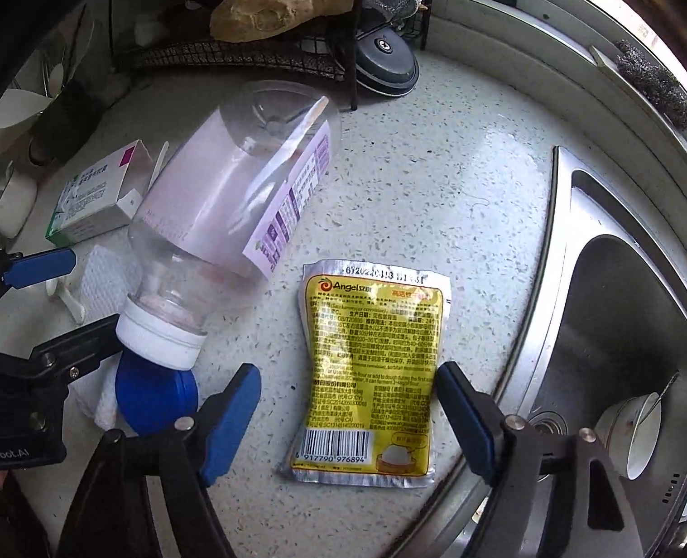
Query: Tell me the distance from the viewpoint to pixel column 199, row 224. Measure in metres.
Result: approx. 0.09 m
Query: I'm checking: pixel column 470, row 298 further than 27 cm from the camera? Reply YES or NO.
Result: NO
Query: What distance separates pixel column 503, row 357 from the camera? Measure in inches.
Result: approx. 4 in
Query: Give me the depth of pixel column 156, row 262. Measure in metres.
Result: approx. 0.09 m
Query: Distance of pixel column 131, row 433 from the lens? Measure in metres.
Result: approx. 0.10 m
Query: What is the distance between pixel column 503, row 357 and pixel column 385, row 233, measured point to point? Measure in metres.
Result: approx. 0.08 m
